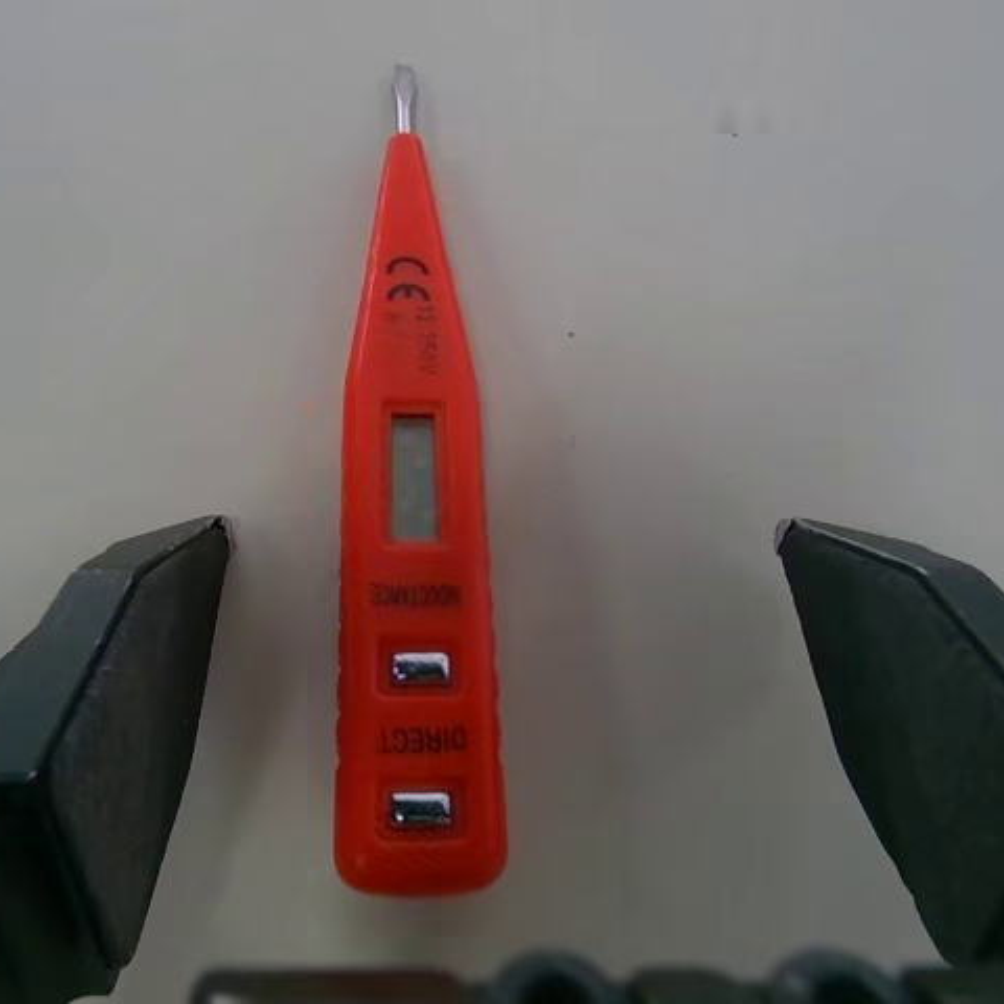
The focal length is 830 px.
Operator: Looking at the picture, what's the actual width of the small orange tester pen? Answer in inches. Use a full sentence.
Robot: The physical width of the small orange tester pen comes out to 0.7 inches.
